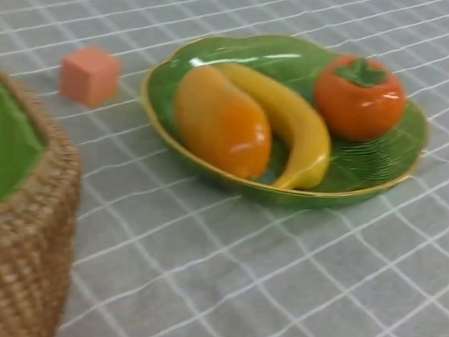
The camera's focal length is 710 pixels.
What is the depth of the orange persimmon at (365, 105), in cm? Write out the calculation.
Real span ~ 8.1 cm
Opposite edges: (325, 69), (390, 129)
Apparent span = sqrt((390 - 325)**2 + (129 - 69)**2) = 88 px
Depth = focal length * real span / apparent span = 710 * 8.1 / 88 = 65.4 cm
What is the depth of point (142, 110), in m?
0.66
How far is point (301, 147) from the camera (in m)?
0.58
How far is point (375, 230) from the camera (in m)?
0.57
